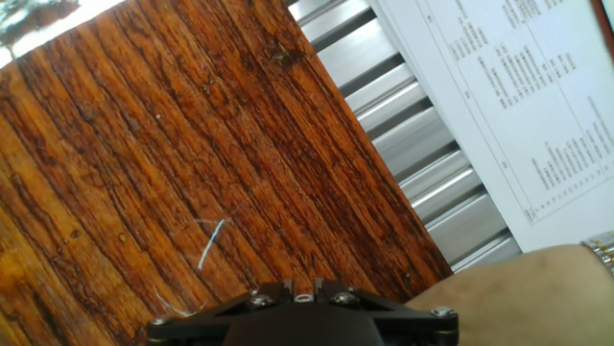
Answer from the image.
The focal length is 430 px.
Operator: How far is the point at (414,146) from where the picture was taken in cm? Number only.
Robot: 32.9
Operator: How far does the camera sit from the point at (558,97) in cm? Number only.
Robot: 33.3
Operator: From the camera, how far is the point at (136,35) in cm? Number only.
Robot: 31.2
Operator: What's the distance to the point at (417,33) from the camera position in cm? Number only.
Robot: 32.5
Operator: What depth does the camera see the point at (139,201) at in cm? Number only.
Robot: 31.4
